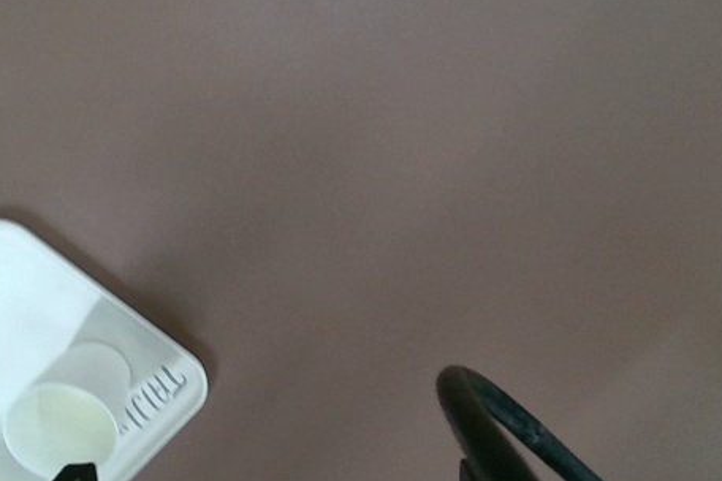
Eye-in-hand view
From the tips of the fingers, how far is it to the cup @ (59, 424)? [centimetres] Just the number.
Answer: 30.5
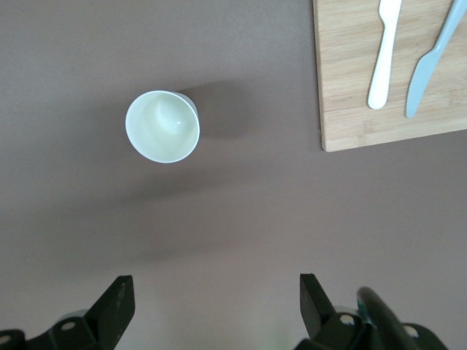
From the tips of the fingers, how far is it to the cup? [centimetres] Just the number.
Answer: 25.6
